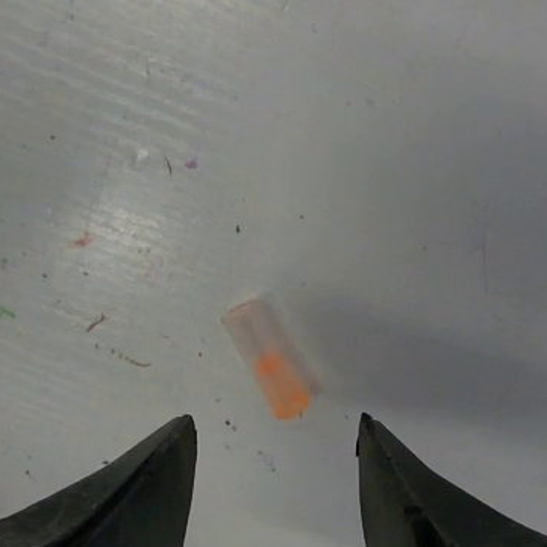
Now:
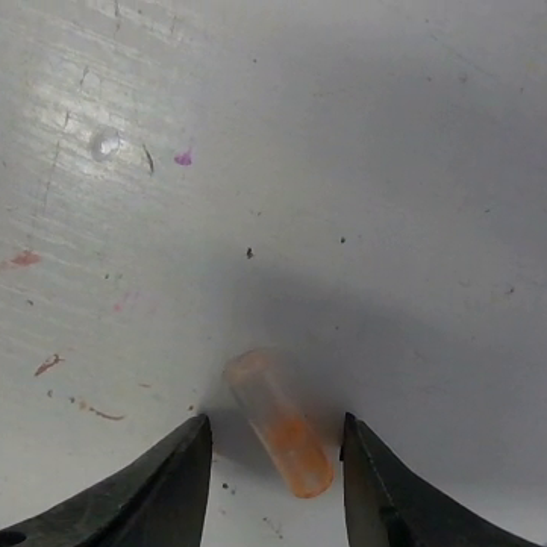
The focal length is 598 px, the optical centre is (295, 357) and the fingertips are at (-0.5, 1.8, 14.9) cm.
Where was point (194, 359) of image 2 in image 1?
[201, 313]
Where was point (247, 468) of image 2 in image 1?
[243, 405]
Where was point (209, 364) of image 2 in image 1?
[212, 316]
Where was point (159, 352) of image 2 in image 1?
[176, 308]
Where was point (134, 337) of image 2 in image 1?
[158, 297]
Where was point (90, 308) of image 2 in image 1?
[127, 276]
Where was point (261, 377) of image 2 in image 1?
[249, 321]
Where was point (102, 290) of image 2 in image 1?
[136, 261]
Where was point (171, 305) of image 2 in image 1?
[184, 271]
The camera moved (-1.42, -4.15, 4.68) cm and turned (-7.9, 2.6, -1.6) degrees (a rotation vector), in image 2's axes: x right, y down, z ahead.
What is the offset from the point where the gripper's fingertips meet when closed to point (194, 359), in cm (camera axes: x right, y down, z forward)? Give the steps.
Match in image 1: (201, 313)
Lens distortion: small
Without the rotation = (201, 313) rotated by (7.9, -2.6, 1.6) degrees = (173, 225)
Parallax in y = 225 - 359 = -134 px
Pixels from centre = 225 - 357 = -132 px
Depth = (focal length * move down - pixels from centre * move ahead) / parallax = (598 * (-4.15) - (-132) * 4.68) / (-134) = (-2481.7 - (-617.76)) / (-134) = -1863.94 / (-134) = 13.9 cm
Right of the camera = (x - centre x) * depth / focal length = (194 - 295) * 13.9 / 598 = -2.3 cm
Down from the camera = (y - centre y) * depth / focal length = (359 - 357) * 13.9 / 598 = 0.0 cm
Offset = (right, down, depth) - fingertips = (-2.3, 0.0, 13.9) - (-0.5, 1.8, 14.9) = (-1.8, -1.8, -1.0) cm
Between the fingers? no
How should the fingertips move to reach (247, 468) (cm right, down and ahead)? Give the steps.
Match in image 1: (243, 405)
Lens distortion: small
Without the rotation = (243, 405) rotated by (7.9, -2.6, 1.6) degrees = (215, 321)
Parallax in y = 321 - 468 = -147 px
Pixels from centre = 321 - 357 = -36 px
Depth = (focal length * move down - pixels from centre * move ahead) / parallax = (598 * (-4.15) - (-36) * 4.68) / (-147) = (-2481.7 - (-168.48)) / (-147) = -2313.22 / (-147) = 15.7 cm
Right of the camera = (x - centre x) * depth / focal length = (247 - 295) * 15.7 / 598 = -1.3 cm
Down from the camera = (y - centre y) * depth / focal length = (468 - 357) * 15.7 / 598 = 2.9 cm
Offset = (right, down, depth) - fingertips = (-1.3, 2.9, 15.7) - (-0.5, 1.8, 14.9) = (-0.8, 1.1, 0.8) cm
Between the fingers? maybe
